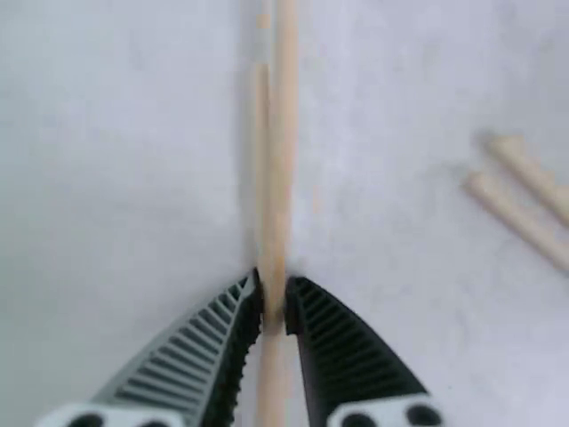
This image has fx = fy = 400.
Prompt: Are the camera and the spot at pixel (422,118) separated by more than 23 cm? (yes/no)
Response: no

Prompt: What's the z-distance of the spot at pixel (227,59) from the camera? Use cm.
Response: I'd say 11 cm.

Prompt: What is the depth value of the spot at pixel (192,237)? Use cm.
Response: Around 13 cm.

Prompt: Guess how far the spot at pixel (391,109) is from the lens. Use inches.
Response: It's roughly 4 in from the lens.

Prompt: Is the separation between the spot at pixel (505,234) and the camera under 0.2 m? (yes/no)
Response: yes

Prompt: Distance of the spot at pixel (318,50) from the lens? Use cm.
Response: About 11 cm.

